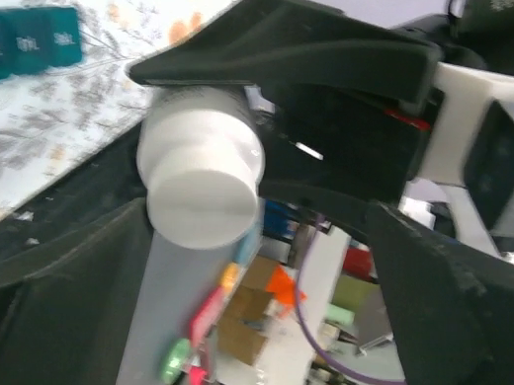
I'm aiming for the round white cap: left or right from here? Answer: Left
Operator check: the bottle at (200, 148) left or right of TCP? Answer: Left
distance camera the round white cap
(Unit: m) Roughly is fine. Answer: 0.14 m
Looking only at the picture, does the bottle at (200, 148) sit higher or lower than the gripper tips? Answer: Higher
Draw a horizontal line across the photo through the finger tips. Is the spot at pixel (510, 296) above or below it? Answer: Below
